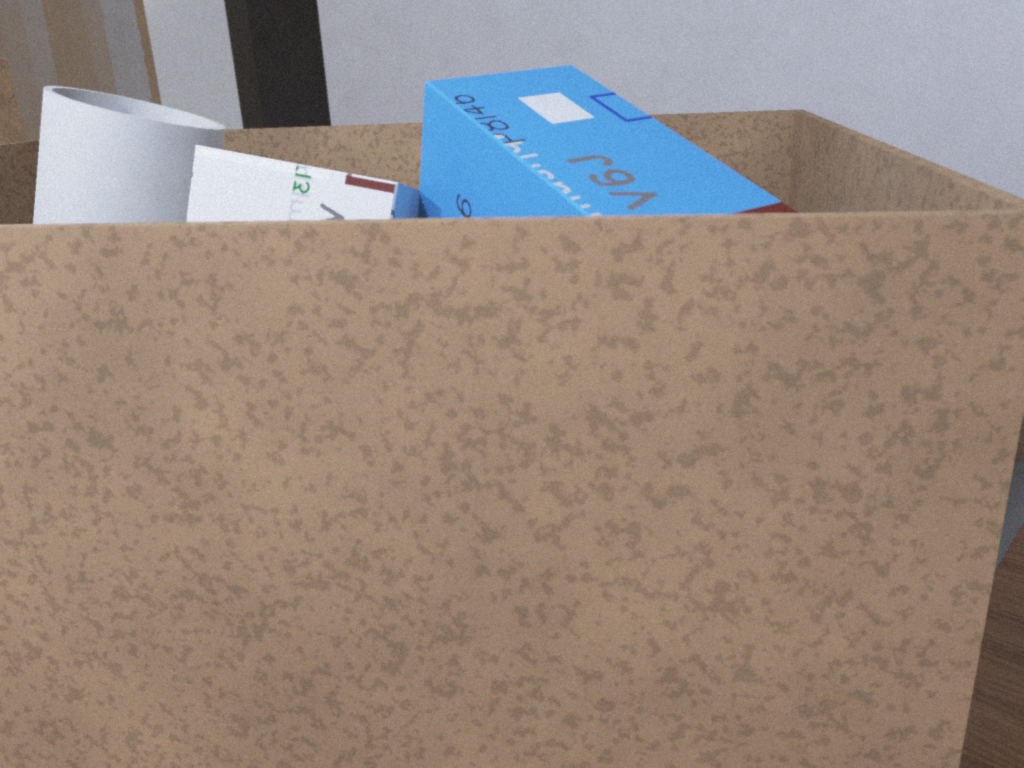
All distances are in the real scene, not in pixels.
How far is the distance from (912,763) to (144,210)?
1.072 ft

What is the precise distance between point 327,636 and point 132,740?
70mm

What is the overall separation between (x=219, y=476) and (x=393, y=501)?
40mm

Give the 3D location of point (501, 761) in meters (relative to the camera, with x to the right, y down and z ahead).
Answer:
(-0.003, 0.091, 0.204)

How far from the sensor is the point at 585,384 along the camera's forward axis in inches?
6.55

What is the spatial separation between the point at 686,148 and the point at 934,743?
0.18 meters

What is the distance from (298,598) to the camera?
19.8 centimetres

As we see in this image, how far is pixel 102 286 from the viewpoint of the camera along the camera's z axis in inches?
6.97

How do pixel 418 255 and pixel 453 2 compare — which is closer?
pixel 418 255

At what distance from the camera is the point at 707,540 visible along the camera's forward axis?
0.17 meters

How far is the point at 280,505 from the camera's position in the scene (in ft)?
0.62

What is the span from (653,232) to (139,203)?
266 millimetres

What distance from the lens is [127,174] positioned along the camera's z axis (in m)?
0.34

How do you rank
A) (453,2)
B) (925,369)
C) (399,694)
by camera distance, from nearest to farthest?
(925,369) < (399,694) < (453,2)

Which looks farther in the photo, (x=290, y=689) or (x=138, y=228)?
(x=290, y=689)

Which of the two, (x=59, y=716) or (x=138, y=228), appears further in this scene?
(x=59, y=716)

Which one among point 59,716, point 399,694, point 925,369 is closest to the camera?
point 925,369

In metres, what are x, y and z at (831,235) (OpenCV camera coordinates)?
(0.056, -0.026, 0.149)

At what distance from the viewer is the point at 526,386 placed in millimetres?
169

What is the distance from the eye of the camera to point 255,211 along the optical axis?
308 millimetres

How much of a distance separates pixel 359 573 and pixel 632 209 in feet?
0.41

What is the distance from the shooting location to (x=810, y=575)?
0.17 meters

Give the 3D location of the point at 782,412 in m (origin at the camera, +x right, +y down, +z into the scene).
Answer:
(0.051, 0.005, 0.162)
